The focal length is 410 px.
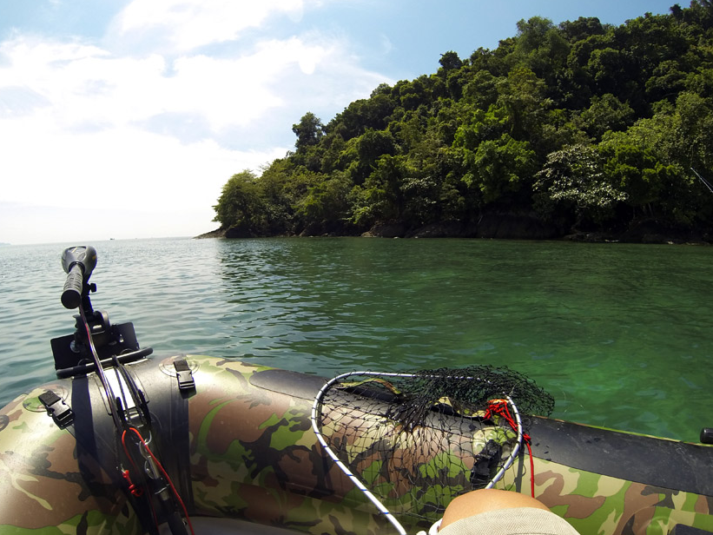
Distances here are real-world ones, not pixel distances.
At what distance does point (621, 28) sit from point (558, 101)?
13.1 metres

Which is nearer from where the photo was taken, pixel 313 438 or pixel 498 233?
pixel 313 438

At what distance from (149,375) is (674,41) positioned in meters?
63.7

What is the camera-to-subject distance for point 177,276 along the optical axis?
46.7ft

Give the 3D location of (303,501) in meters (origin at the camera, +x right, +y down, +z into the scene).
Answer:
(-0.26, 1.14, 2.04)

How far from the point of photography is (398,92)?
6935cm

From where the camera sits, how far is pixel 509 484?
1.75 meters

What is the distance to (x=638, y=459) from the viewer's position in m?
1.74

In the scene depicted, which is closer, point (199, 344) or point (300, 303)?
point (199, 344)

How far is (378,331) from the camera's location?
20.6 feet

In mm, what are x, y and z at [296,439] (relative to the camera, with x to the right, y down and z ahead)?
(-292, 837, 2041)

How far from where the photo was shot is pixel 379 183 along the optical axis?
40.7 metres

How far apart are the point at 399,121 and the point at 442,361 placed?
59.8 metres

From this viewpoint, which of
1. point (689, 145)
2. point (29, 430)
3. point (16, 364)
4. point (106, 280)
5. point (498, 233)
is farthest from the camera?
point (498, 233)

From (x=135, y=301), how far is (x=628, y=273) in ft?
41.7

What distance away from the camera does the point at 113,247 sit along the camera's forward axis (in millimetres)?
56914

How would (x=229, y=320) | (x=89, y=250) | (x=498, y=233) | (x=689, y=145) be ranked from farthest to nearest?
(x=498, y=233), (x=689, y=145), (x=229, y=320), (x=89, y=250)

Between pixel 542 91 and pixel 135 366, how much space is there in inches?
2035

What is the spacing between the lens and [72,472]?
177cm

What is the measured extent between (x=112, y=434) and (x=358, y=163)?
50.0 meters

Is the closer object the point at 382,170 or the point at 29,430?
the point at 29,430

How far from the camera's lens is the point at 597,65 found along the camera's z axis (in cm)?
4637

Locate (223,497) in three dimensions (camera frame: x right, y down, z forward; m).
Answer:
(-0.69, 1.19, 2.17)
